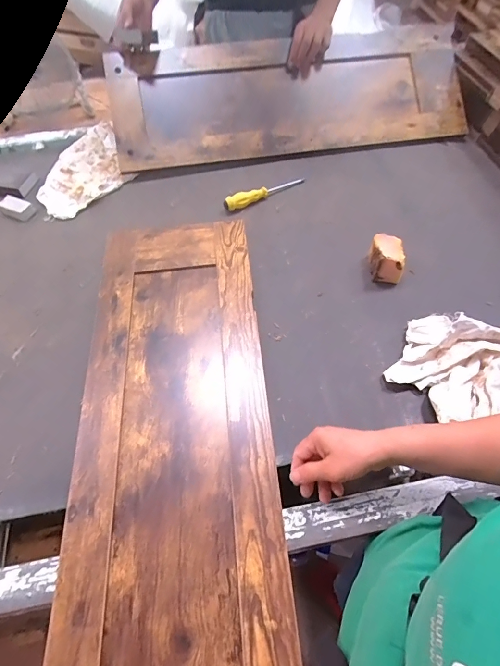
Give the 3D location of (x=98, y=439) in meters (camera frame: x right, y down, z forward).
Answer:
(-0.212, 0.150, 0.508)

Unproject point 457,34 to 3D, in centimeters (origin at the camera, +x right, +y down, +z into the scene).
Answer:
(116.7, -167.8, 204.3)

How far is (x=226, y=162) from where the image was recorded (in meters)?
0.819

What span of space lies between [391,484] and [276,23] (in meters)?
1.057

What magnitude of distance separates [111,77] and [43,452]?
83.1 cm

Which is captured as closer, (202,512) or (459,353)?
(202,512)

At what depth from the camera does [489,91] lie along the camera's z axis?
76.2cm

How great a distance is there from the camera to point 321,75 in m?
0.852

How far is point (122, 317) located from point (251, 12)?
83.8 cm

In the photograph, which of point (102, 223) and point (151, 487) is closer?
point (151, 487)

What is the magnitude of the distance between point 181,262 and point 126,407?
29.0 centimetres

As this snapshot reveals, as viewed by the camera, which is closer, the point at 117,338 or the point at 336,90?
the point at 117,338

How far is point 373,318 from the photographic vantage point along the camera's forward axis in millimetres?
625

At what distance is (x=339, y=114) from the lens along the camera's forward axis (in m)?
0.840

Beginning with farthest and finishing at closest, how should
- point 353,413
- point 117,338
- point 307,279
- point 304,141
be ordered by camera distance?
point 304,141 > point 307,279 > point 117,338 > point 353,413

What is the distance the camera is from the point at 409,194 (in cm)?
78.3

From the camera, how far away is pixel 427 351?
54.4cm

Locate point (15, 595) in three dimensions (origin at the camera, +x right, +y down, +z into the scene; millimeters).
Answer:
(-280, 314, 434)

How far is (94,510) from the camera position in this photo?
463mm

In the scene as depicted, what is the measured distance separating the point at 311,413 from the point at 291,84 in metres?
0.779

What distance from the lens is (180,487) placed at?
479mm

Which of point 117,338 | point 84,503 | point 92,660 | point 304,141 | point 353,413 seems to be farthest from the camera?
point 304,141

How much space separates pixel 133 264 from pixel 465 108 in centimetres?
83.9
